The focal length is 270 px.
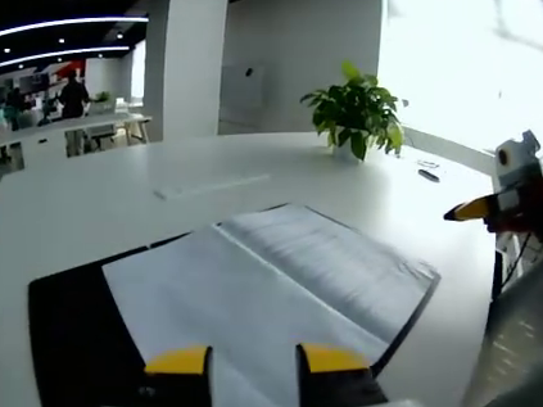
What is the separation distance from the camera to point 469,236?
1.591ft

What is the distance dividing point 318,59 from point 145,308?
3093 millimetres

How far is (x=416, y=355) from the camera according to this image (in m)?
0.21

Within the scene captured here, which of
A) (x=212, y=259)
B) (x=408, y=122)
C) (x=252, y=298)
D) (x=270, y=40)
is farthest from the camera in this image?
(x=270, y=40)

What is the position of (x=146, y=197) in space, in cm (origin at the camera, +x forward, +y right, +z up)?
(50.7, -25.2, 1.6)

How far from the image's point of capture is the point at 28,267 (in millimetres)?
255

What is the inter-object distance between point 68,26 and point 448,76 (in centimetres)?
655.1

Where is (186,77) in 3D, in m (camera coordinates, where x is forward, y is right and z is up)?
(2.590, -0.887, 1.374)

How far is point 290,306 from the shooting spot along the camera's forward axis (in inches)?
10.55

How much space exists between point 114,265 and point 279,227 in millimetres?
247

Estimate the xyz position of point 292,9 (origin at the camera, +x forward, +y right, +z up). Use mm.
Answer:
(2764, 301, 2453)

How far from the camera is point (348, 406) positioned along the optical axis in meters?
0.06

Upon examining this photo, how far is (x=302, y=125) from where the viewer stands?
3.07m

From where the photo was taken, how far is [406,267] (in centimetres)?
34.6

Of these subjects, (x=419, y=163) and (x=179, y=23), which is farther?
(x=179, y=23)

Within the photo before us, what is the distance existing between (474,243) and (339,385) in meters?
0.57

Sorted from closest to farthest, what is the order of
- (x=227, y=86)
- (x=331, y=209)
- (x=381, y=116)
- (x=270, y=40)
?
1. (x=331, y=209)
2. (x=381, y=116)
3. (x=270, y=40)
4. (x=227, y=86)

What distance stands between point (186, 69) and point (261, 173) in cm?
245.4

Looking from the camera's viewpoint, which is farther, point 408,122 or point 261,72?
point 261,72

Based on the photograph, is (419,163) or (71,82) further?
(71,82)

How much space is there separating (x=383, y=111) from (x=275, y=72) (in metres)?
2.65

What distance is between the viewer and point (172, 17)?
218.7 cm

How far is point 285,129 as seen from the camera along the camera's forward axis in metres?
3.23
